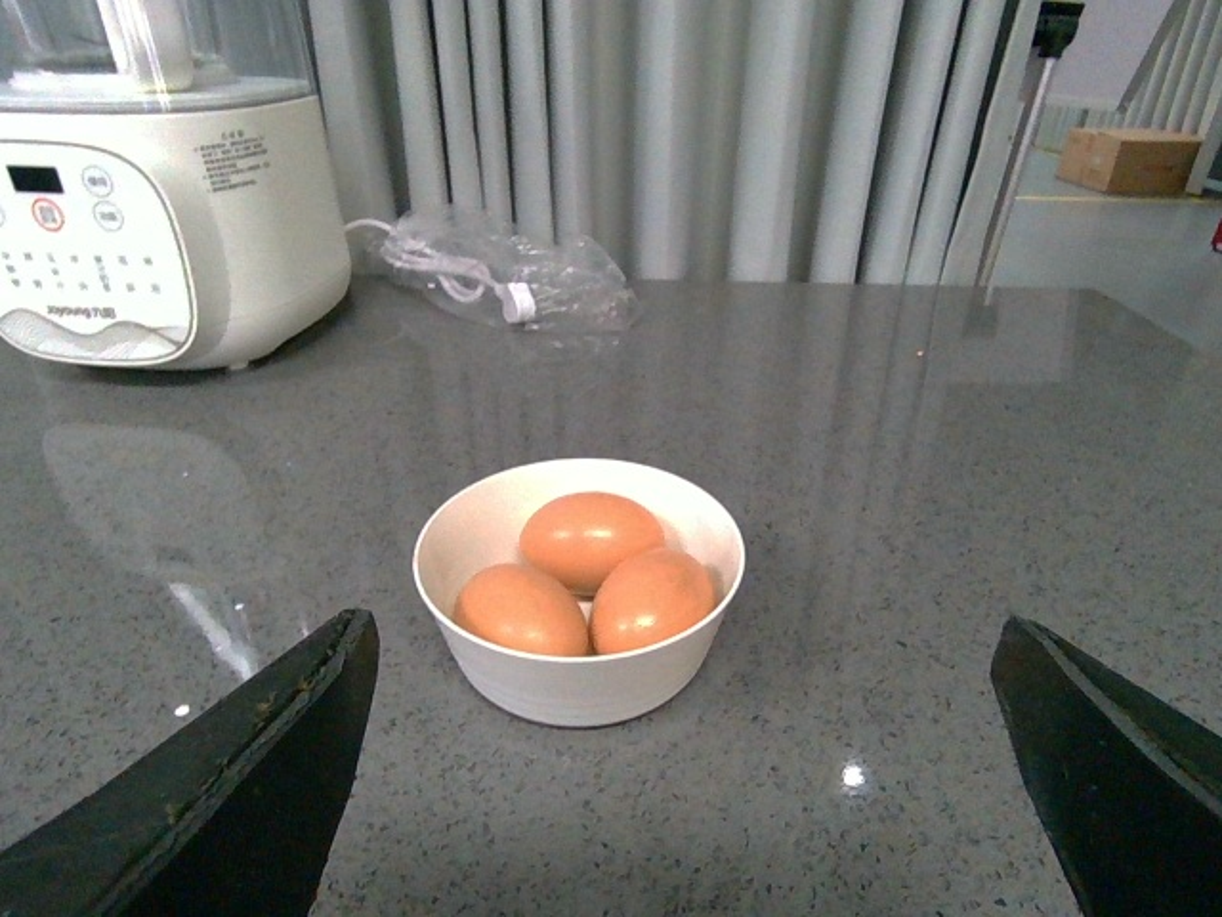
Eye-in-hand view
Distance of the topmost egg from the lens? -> The topmost egg sits about 11.5 inches away.
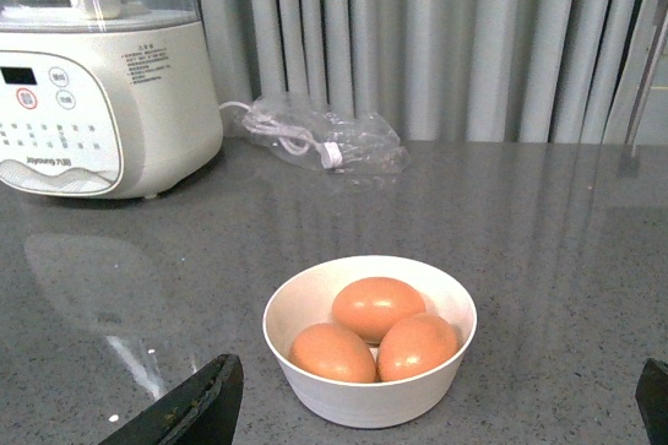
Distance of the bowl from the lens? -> The bowl sits about 9.4 inches away.
